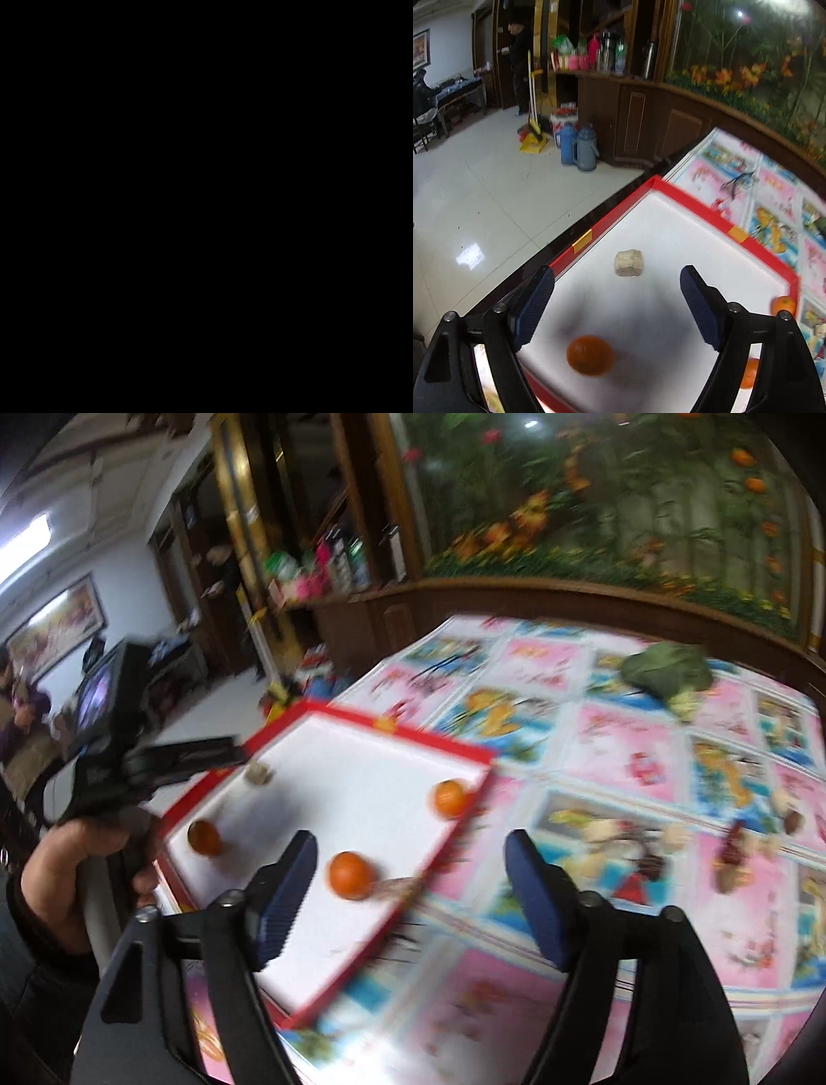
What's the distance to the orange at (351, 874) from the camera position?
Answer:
19.0 cm.
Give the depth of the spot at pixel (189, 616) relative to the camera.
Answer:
334.4 cm.
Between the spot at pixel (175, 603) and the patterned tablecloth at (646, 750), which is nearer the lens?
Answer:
The patterned tablecloth at (646, 750).
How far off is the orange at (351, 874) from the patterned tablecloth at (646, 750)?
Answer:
29.5 cm.
